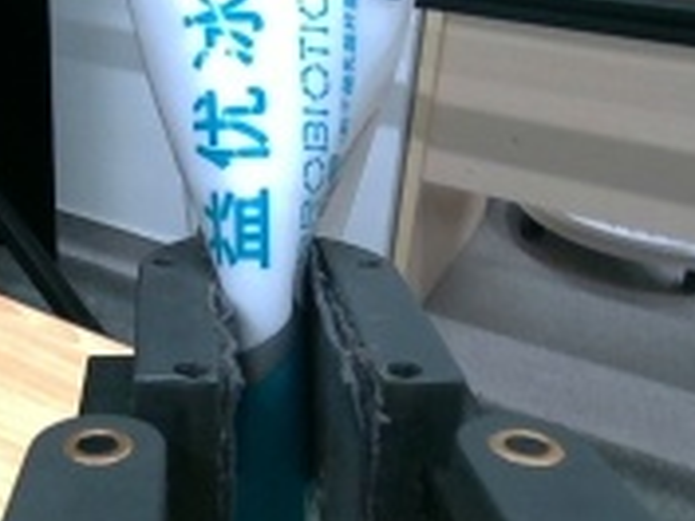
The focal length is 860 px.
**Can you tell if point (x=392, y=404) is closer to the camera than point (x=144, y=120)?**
Yes

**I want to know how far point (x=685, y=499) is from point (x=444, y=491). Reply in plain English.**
It's about 1.36 m.

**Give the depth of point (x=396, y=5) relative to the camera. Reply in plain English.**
Looks like 0.09 m.

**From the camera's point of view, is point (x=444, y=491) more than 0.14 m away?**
No

